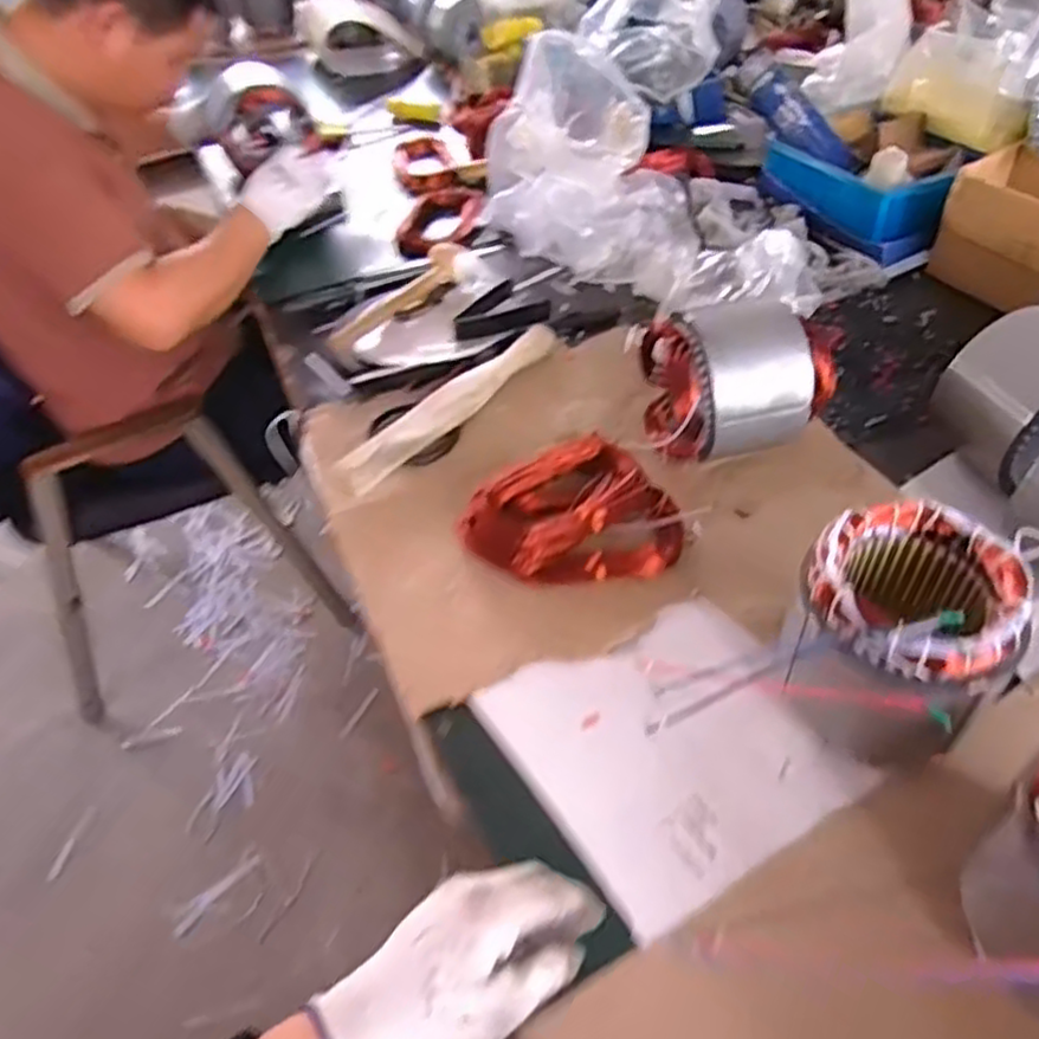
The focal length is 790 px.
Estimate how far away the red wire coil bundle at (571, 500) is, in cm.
78.7
